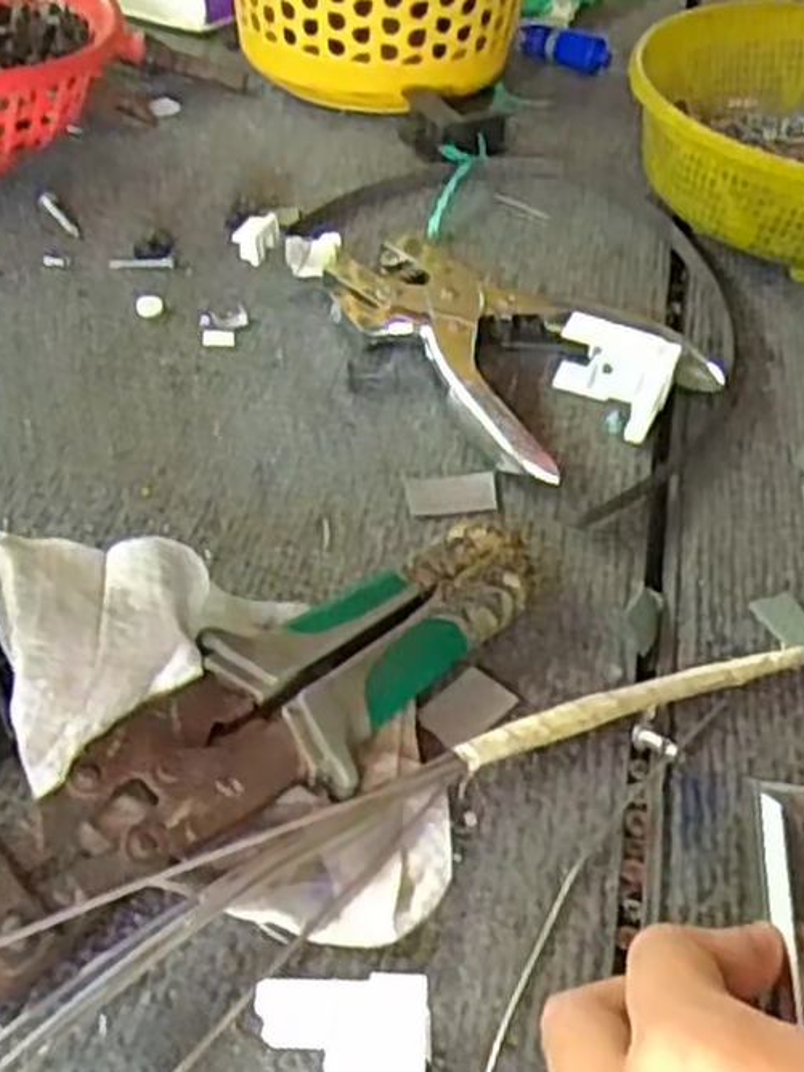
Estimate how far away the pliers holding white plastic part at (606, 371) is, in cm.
44.5
